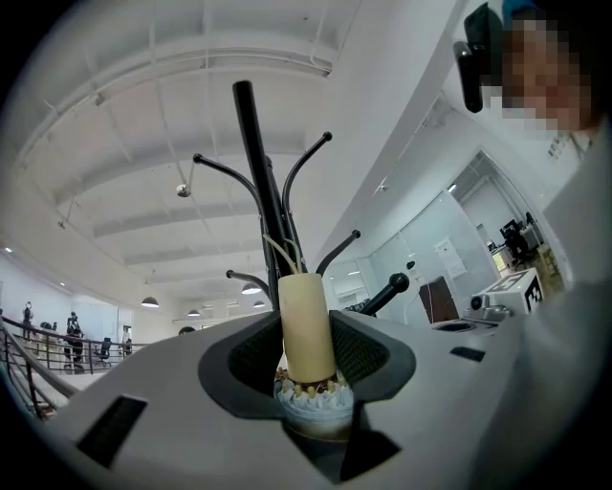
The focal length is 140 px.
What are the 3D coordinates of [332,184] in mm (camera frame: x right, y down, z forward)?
(330, -663, 1559)

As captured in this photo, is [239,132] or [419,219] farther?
[419,219]

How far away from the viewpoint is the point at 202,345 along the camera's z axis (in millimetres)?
52

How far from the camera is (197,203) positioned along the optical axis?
2.348 m

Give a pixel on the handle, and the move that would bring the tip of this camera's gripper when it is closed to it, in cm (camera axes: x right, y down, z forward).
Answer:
(308, 321), offset (-0.4, 0.1, -1.7)

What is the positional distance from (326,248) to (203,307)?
20.093ft

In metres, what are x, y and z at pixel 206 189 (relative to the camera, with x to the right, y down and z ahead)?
(-1.703, -0.925, 2.185)

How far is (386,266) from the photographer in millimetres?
3254

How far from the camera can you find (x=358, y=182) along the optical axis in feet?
3.749

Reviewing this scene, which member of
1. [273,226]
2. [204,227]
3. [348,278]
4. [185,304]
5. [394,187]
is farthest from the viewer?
[185,304]

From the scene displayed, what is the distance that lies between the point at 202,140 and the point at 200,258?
3.255 meters

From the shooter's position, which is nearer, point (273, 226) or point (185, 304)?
point (273, 226)

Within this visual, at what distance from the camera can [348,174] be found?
1252mm

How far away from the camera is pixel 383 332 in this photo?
0.064m

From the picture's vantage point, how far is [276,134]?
1.775 meters

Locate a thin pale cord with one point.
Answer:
(281, 252)

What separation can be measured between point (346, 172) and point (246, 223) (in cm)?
258.5

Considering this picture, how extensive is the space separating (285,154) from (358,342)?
2.472 meters

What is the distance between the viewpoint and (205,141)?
151.6 cm
